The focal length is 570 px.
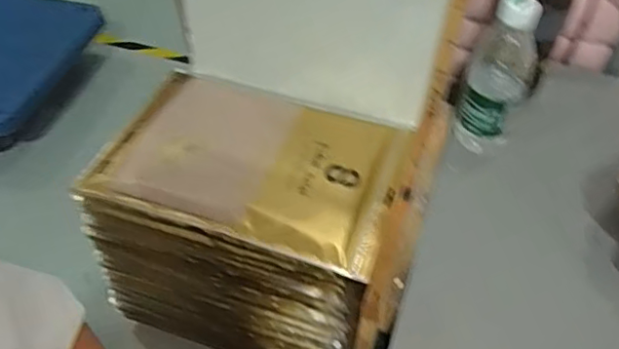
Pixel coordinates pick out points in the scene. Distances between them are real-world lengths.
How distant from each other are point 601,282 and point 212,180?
434 mm

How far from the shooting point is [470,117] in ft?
1.974

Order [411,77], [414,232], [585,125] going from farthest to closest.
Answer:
[411,77]
[585,125]
[414,232]

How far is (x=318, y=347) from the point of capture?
743 millimetres

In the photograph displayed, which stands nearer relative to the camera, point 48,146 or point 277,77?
point 277,77

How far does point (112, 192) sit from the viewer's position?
66.9 cm

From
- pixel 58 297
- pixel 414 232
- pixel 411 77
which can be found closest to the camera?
pixel 58 297

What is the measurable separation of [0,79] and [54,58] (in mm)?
130

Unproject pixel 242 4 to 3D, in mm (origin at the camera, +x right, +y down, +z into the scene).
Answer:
(-93, -236, 799)

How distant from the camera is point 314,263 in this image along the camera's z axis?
2.026 ft

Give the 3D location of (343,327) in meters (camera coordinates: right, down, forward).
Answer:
(0.041, 0.183, 0.689)

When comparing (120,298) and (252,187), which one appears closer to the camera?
(252,187)

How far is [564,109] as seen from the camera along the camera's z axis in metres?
0.657

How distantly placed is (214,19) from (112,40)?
122.8 centimetres

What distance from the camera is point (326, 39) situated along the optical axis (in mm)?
776

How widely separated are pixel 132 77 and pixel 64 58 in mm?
439

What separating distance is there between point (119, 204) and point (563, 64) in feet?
1.969

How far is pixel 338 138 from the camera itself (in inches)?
28.46

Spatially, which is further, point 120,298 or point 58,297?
point 120,298

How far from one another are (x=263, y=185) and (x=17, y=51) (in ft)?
3.708

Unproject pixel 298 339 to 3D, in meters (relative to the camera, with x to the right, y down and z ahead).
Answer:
(-0.013, 0.214, 0.748)

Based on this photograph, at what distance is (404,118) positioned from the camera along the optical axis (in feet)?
2.516

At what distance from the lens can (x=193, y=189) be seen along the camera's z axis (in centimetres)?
68.4
